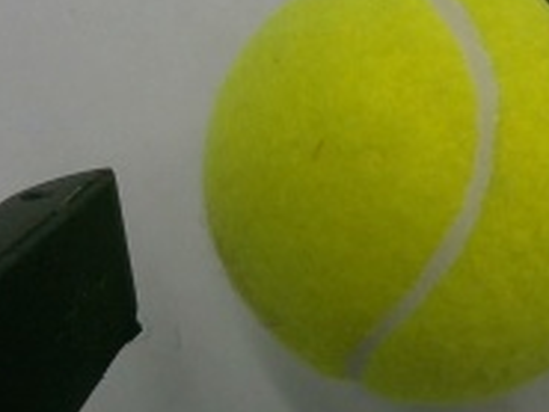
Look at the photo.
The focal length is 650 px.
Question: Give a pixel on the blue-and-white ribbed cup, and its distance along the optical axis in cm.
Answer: I don't see the blue-and-white ribbed cup anywhere in the frame.

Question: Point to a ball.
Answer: (437, 170)

